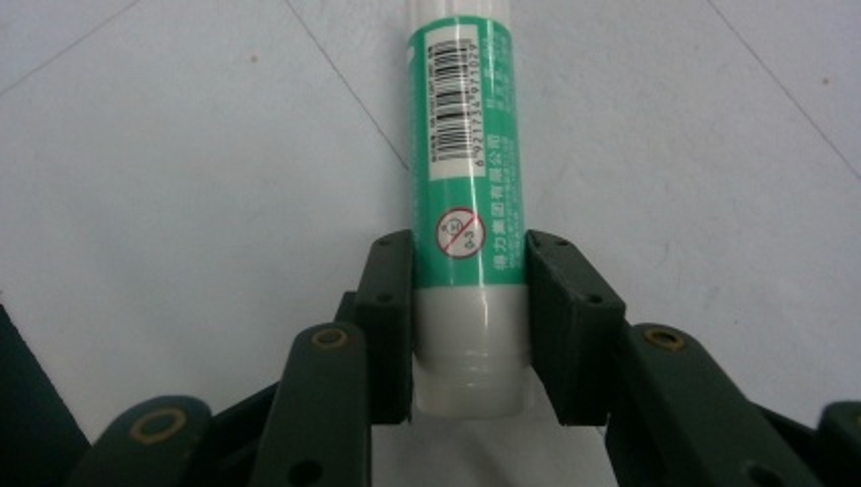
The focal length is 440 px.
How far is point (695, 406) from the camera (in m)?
0.05
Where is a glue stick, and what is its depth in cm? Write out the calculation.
Position in the image: (468, 207)
Endpoints: (415, 209), (521, 207)
Apparent size = sqrt((521 - 415)^2 + (209 - 207)^2) = 106 px
Actual size: about 2.0 cm
Depth = focal length * actual size / apparent size = 440 * 2.0 / 106 = 8.3 cm
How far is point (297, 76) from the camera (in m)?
0.12
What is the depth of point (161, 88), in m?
0.12
